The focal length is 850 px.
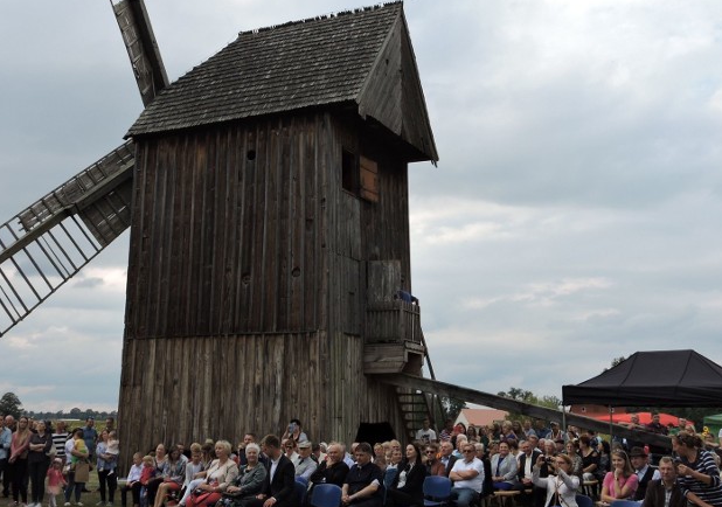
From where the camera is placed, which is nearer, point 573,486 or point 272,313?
point 573,486

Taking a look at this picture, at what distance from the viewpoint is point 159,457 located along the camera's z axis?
1635 centimetres

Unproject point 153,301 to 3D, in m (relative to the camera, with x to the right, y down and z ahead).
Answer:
(-5.00, 1.17, 20.28)

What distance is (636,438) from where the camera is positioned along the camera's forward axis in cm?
1817

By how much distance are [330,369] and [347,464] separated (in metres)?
5.19

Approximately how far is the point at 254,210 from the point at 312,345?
3530 mm

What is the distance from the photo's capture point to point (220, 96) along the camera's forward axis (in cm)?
2088

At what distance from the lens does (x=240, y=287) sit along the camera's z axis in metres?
19.3

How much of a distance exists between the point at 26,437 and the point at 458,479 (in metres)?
8.52

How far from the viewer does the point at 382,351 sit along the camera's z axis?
19.7 meters

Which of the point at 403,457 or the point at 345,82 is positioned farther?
the point at 345,82

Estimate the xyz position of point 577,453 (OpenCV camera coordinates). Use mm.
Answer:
(3721, 3442, 14715)

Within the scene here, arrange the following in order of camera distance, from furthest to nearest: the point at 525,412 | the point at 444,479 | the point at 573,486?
1. the point at 525,412
2. the point at 444,479
3. the point at 573,486

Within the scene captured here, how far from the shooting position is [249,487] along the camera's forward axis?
1225cm

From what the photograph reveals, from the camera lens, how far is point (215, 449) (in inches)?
525

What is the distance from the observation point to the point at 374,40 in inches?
804

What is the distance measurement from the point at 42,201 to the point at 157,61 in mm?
5055

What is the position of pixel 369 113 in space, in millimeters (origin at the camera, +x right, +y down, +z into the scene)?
(197, -3204, 19391)

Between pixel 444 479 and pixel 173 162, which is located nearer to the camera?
pixel 444 479

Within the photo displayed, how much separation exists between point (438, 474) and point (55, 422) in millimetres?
9011

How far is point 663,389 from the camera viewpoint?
1569cm

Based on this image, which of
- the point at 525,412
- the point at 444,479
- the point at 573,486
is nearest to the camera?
the point at 573,486

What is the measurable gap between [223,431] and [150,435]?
2.08 metres
